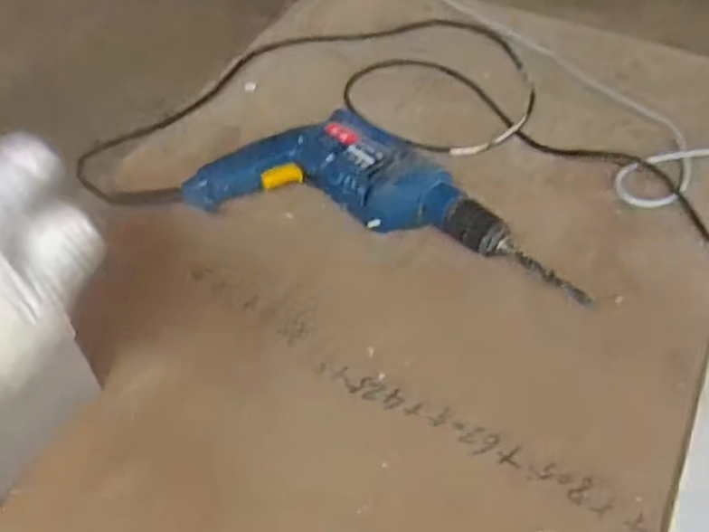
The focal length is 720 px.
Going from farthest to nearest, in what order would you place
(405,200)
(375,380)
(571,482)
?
(405,200)
(375,380)
(571,482)

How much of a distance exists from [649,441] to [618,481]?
44 mm

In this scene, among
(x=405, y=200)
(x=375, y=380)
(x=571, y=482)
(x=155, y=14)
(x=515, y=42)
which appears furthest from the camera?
(x=155, y=14)

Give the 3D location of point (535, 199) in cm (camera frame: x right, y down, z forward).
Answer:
(18.6, -6.8, 73.8)

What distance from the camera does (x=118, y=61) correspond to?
2077 millimetres

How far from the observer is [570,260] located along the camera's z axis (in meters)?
0.69

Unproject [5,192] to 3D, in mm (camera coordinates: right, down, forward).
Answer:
(-143, -30, 295)

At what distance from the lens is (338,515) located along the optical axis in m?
0.53

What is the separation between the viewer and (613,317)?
62.8cm

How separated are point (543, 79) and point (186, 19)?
161.2 cm

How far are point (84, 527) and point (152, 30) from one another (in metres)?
1.90

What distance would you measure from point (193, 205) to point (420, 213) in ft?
0.72

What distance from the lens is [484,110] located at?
842mm

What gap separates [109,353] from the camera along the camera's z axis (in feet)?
2.02

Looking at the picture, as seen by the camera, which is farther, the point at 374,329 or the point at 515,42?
the point at 515,42

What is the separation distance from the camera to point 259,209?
0.70 metres

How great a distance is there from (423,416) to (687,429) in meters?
0.21

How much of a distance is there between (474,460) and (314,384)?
0.14m

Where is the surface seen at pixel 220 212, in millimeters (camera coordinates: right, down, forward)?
(-130, -52, 697)

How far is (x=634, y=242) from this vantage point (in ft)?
2.26

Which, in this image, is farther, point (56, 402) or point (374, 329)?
point (374, 329)

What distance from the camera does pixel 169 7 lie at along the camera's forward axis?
7.261ft

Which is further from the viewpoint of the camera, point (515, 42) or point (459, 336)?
point (515, 42)
